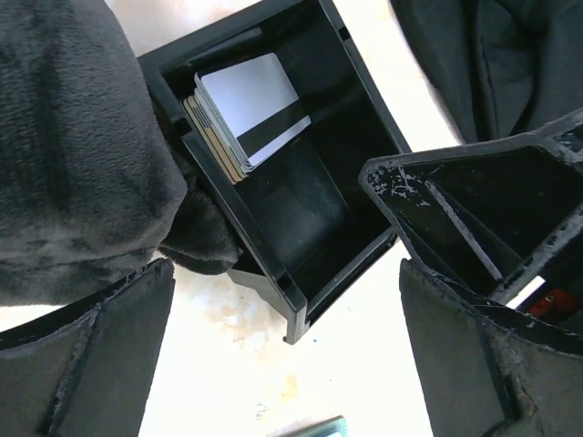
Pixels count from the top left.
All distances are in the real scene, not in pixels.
[request] Pixel 363,337 from pixel 197,199, distance?
[reply] About 19 centimetres.
[request] Find the distance between pixel 117,235 and the camera.
[reply] About 14 centimetres.
[request] Find the distance between pixel 292,162 and the camera.
[reply] About 29 centimetres.
[request] Does pixel 197,199 or pixel 60,130 sit farther from the camera?
[reply] Pixel 197,199.
